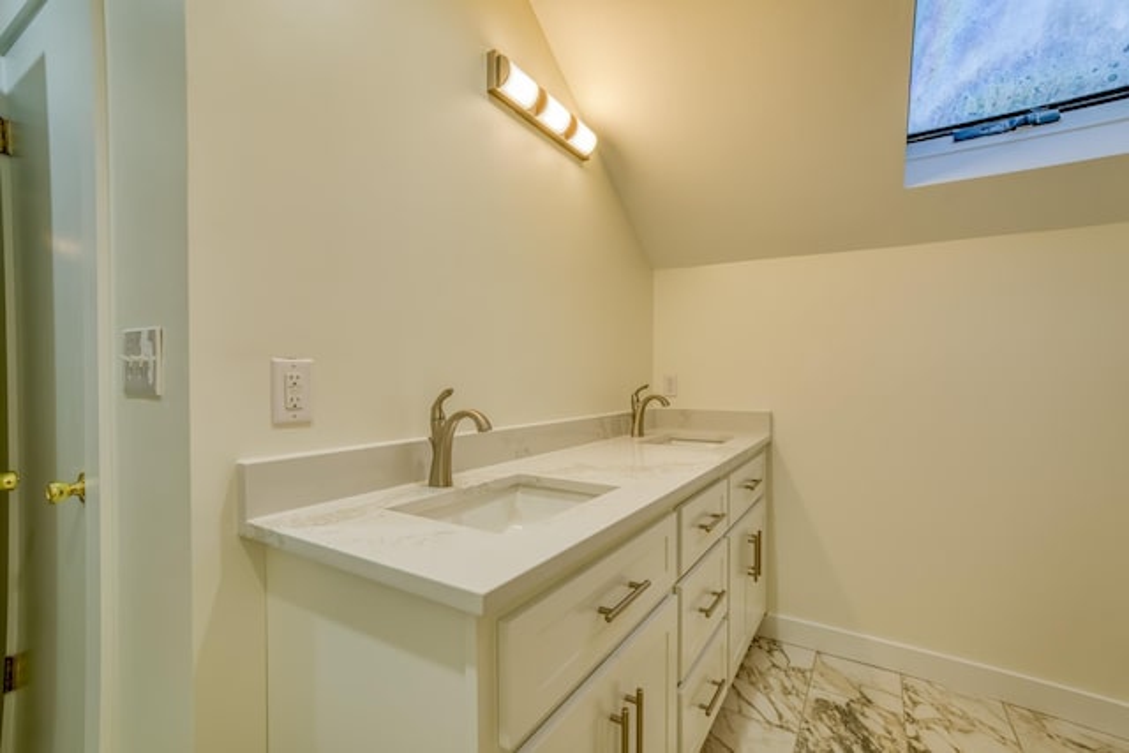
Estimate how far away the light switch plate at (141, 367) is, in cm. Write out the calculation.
Edges: (142, 327), (141, 399)
Physical size ≈ 12.3 cm
Size in the image = √((142 − 141)² + (399 − 327)²) = 72 px
Focal length ≈ 520 px
Distance = focal length × physical size ÷ size in the image = 520 × 12.3 ÷ 72 = 88.8 cm
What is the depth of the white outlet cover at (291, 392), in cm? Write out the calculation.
Edges: (291, 358), (291, 425)
Physical size ≈ 11.9 cm
Size in the image = 425 − 358 = 67 px
Distance = focal length × physical size ÷ size in the image = 520 × 11.9 ÷ 67 = 92.4 cm
